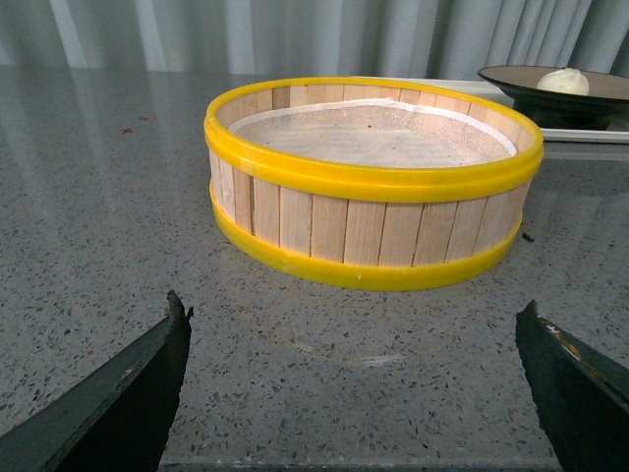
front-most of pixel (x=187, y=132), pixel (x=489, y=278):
pixel (x=489, y=278)
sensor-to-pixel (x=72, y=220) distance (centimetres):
24.8
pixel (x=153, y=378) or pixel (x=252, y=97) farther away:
pixel (x=252, y=97)
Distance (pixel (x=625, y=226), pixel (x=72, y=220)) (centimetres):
37.7
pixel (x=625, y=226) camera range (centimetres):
27.6
